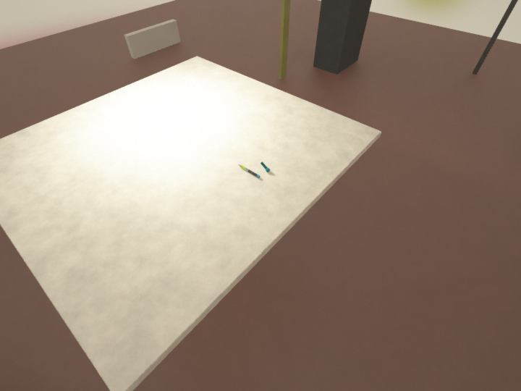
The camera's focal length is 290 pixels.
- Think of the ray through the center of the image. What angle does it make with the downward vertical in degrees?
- ~42 degrees
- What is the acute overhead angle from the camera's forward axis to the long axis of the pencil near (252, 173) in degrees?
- ~49 degrees
